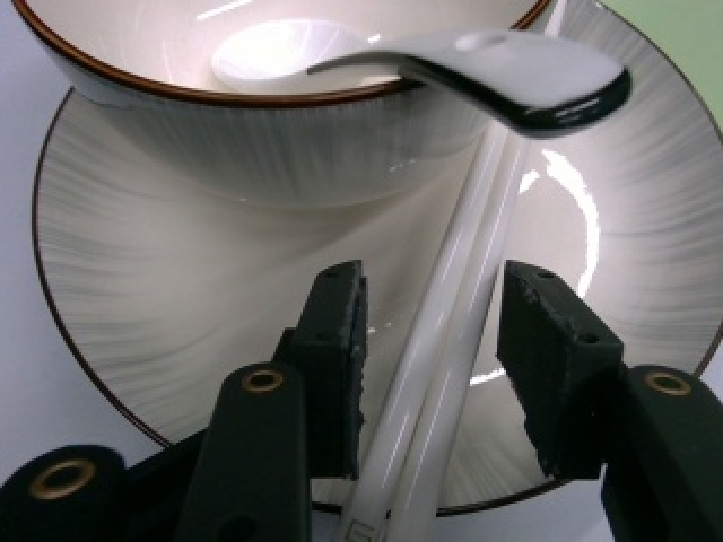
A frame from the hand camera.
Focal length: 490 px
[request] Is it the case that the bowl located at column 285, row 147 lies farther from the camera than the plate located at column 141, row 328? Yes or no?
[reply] No
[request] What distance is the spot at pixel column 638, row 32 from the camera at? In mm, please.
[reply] 148 mm
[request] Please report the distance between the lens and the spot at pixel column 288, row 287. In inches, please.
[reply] 5.4 in
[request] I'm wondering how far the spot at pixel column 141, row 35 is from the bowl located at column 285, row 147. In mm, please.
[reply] 76 mm
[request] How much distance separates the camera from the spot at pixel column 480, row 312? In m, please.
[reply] 0.090 m
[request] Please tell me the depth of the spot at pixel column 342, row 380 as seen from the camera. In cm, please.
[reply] 7.1 cm
